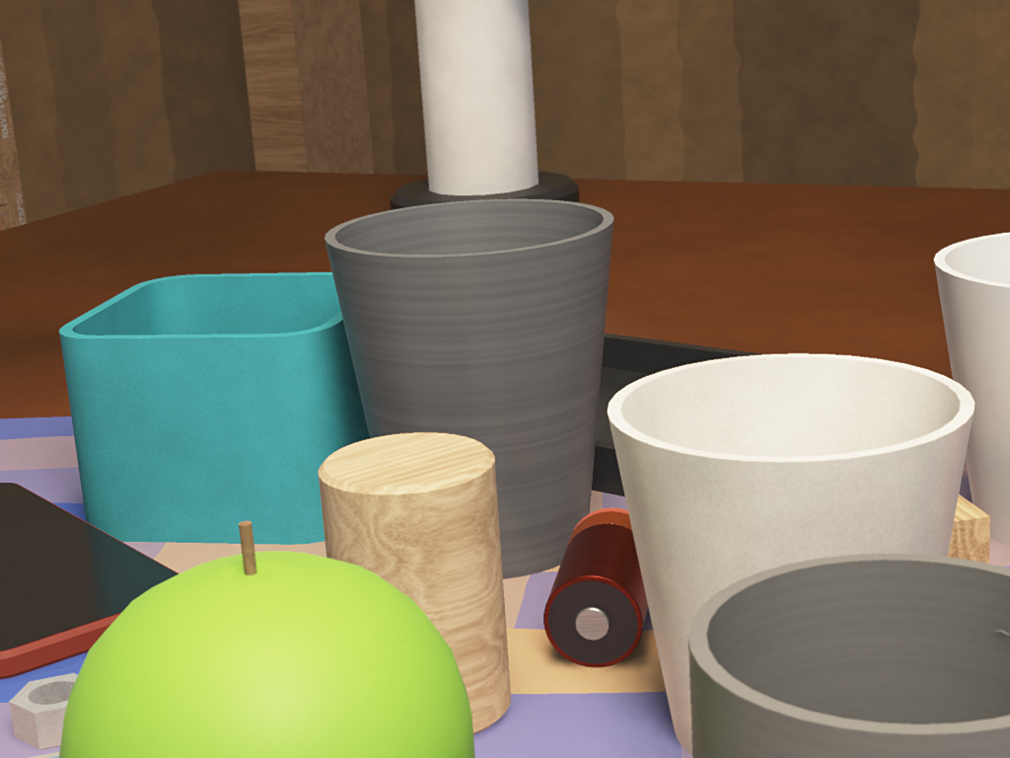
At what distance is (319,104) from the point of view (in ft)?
7.732

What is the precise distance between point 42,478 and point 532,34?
8.315 feet

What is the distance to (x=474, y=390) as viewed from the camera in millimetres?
482

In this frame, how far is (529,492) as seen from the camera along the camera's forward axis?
498 mm

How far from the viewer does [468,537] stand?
0.400 metres

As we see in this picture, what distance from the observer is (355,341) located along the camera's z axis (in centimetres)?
49.9

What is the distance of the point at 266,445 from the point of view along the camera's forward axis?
537 millimetres

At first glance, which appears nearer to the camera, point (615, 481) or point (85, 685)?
point (85, 685)

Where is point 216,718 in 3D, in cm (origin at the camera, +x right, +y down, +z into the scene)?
(-5.1, 5.9, 29.9)

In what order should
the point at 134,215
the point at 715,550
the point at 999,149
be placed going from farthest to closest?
the point at 999,149
the point at 134,215
the point at 715,550

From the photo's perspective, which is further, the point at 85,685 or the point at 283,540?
the point at 283,540

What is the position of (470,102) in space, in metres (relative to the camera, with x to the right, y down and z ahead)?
(-0.019, -0.151, 0.933)

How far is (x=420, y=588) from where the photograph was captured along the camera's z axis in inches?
15.67

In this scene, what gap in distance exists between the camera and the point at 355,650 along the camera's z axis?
31.1cm

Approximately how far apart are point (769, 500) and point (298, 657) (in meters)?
0.107

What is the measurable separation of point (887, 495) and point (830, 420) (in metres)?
0.069

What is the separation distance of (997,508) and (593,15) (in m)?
2.635
